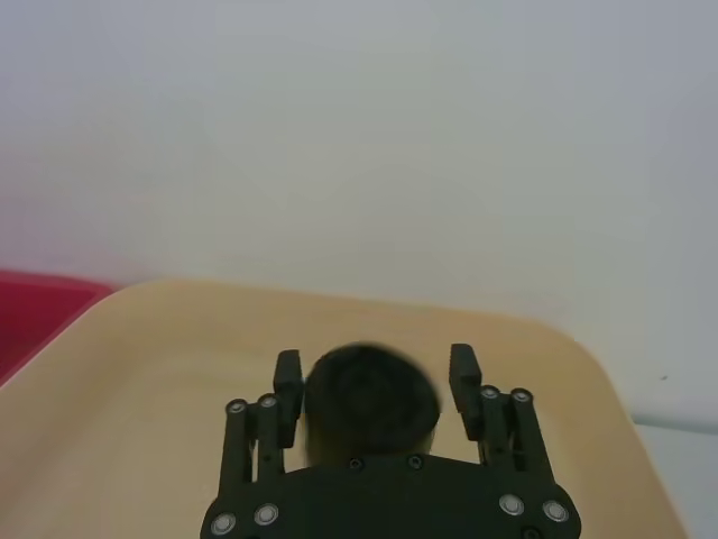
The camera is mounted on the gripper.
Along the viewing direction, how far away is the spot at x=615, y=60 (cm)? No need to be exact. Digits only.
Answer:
23
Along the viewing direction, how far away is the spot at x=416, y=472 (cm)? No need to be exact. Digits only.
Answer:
11
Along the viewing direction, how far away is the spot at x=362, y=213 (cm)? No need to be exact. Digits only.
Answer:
31
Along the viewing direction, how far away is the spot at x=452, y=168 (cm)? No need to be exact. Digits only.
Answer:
28
